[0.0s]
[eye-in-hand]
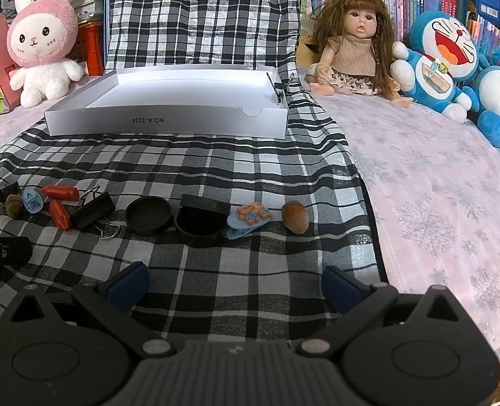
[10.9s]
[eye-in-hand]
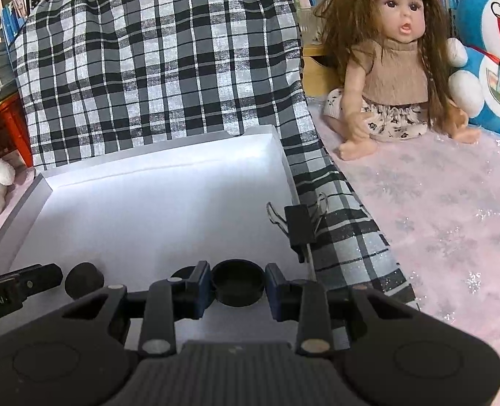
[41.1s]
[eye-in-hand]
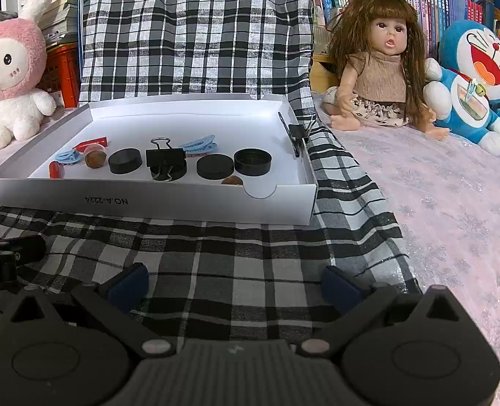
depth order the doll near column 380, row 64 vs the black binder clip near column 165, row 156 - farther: The doll.
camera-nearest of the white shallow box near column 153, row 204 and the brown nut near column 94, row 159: The white shallow box.
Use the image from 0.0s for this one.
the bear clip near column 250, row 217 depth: 18 cm.
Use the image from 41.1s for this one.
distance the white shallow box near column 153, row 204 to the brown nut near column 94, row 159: 12 cm.
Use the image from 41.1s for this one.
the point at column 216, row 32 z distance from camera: 37 cm.
